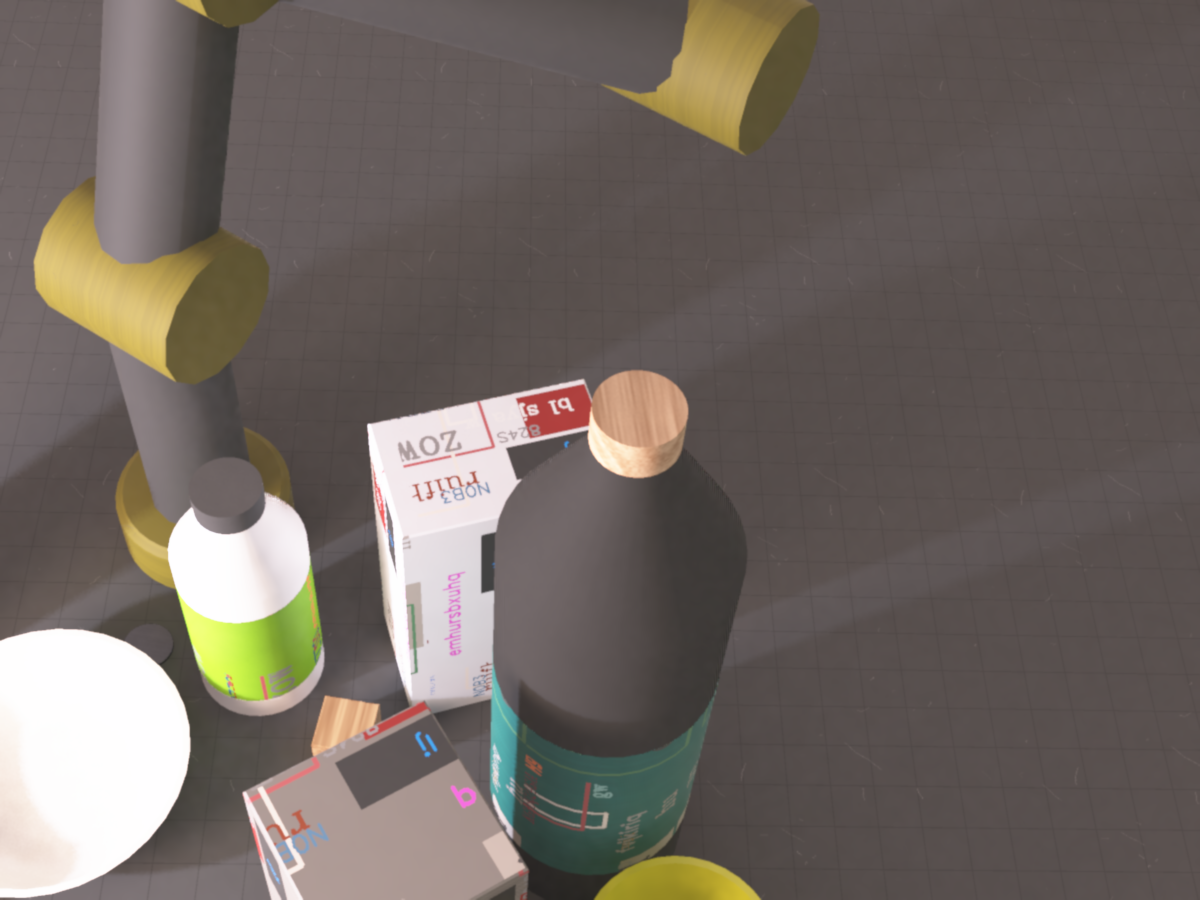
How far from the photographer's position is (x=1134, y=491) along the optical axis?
2.937 ft

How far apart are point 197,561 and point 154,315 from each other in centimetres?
10.8

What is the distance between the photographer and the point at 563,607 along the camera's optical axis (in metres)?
0.551

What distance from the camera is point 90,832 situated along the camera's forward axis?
74.5 cm

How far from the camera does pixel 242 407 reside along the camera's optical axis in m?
0.891

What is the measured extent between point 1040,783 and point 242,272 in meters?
0.437

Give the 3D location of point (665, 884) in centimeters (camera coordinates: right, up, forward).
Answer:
(2.7, -17.7, 67.9)

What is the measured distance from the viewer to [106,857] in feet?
2.381

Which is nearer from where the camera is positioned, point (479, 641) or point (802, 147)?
point (479, 641)

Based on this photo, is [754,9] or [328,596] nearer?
[754,9]

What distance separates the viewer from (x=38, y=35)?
3.445 ft

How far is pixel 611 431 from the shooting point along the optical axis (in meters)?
0.510

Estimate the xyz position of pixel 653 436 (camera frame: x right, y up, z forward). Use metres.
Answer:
(0.016, 0.004, 0.510)

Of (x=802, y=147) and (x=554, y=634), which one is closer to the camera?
(x=554, y=634)

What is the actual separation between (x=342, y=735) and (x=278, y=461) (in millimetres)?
151

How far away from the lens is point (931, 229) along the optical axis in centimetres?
99.9

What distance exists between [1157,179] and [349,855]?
2.342 feet
